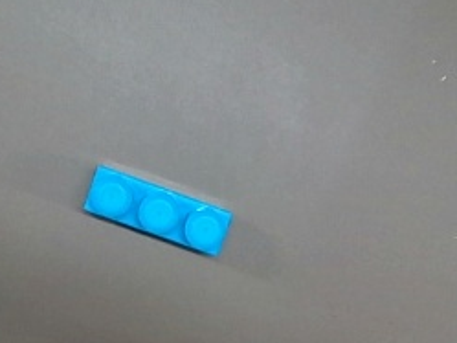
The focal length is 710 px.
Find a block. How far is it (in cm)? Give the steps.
Pixel: (125, 200)
Endpoints: (91, 187), (226, 235)
Span in pixels = sqrt((226 - 91)^2 + (235 - 187)^2) = 143 px
Real span ≈ 9.3 cm
Distance from the camera = focal length * real span / span in pixels = 710 * 9.3 / 143 = 46.2 cm
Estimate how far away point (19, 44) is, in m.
0.48
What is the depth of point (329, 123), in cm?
51.2
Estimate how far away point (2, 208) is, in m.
0.50
